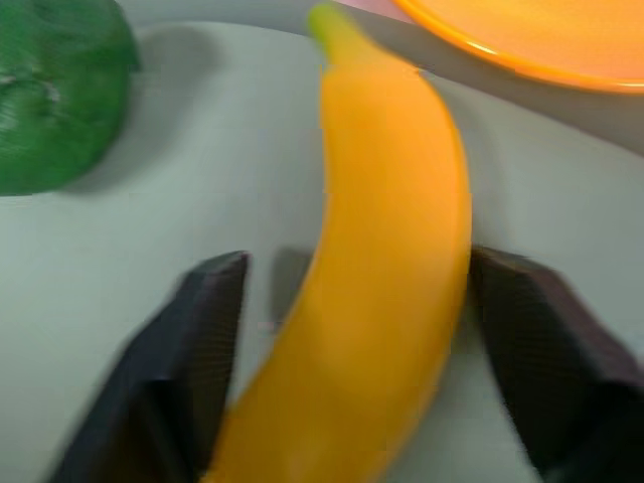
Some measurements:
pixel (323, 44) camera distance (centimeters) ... 13.5
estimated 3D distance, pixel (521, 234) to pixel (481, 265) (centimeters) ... 2.1
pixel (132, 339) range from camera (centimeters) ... 6.5
